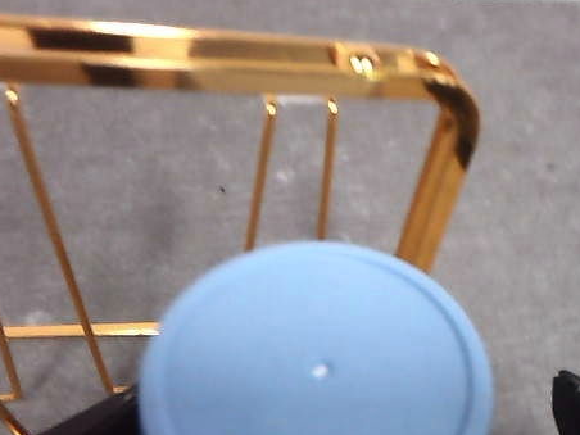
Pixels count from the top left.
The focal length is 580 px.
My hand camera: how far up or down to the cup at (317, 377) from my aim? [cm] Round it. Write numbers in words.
up two centimetres

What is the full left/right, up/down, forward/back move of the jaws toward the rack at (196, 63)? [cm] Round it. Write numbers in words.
left three centimetres, then up seven centimetres, then forward zero centimetres

